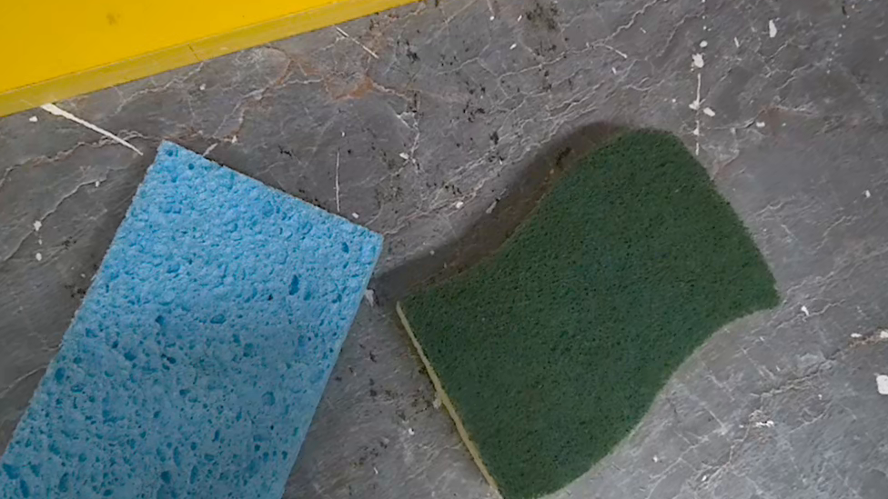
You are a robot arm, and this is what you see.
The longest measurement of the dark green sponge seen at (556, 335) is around eleven centimetres.
